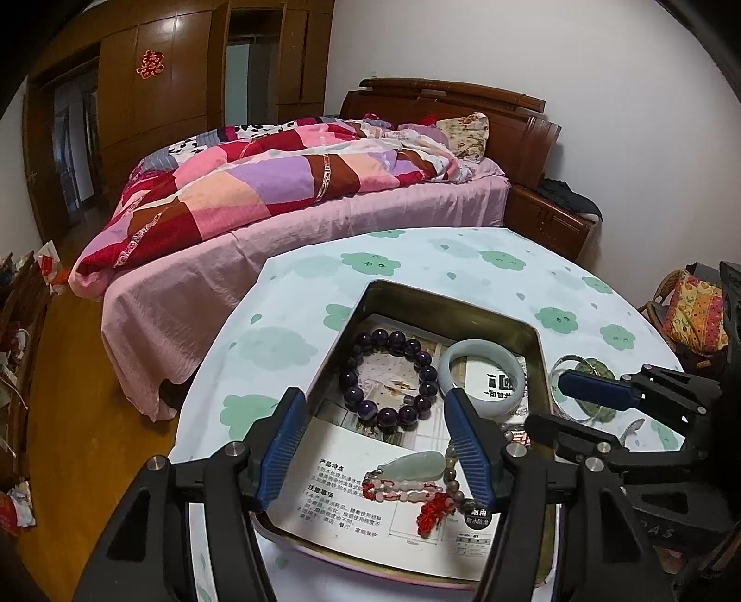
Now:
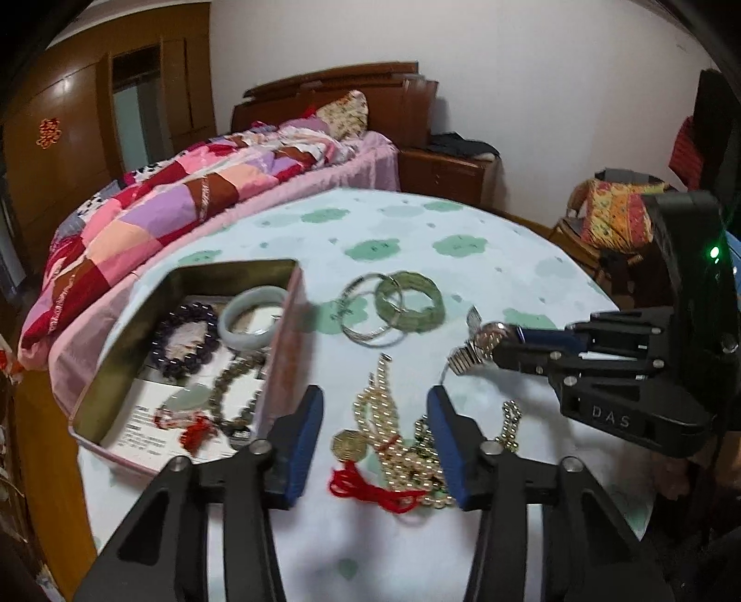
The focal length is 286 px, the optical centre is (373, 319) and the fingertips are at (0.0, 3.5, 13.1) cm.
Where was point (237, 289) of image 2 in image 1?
[433, 324]
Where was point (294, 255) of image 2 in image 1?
[495, 304]
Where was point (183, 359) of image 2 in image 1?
[398, 410]
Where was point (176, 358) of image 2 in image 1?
[388, 407]
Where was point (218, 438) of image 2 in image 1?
[453, 516]
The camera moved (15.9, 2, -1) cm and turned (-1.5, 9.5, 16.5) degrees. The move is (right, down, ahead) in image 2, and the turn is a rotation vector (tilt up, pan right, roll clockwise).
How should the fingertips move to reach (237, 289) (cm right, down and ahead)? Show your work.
In image 1: (433, 324)
Lens distortion: too large to triangulate
Depth by eye: about 26.1 cm
Right of the camera: about -13.6 cm
Down from the camera: about -2.9 cm
Offset = (right, down, depth) - fingertips = (-13.6, -2.9, 26.1) - (0.0, 3.5, 13.1) = (-13.6, -6.4, 13.0) cm
Between the fingers? no
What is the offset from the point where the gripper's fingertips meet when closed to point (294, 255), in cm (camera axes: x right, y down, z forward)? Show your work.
In image 1: (495, 304)
Lens distortion: small
With the camera's turn undone = (495, 304) rotated by (1.5, -9.5, -16.5) degrees = (433, 272)
Parallax in x = 433 - 294 = 139 px
Pixels from centre = 433 - 373 = 60 px
Depth = (focal length * move right - pixels from centre * move ahead) / parallax = (286 * 15.9 - 60 * (-1)) / 139 = (4547.4 - (-60)) / 139 = 4607.4 / 139 = 33.1 cm
Right of the camera: about -9.6 cm
Down from the camera: about -7.8 cm
Offset = (right, down, depth) - fingertips = (-9.6, -7.8, 33.1) - (0.0, 3.5, 13.1) = (-9.6, -11.3, 20.0) cm
Between the fingers? no
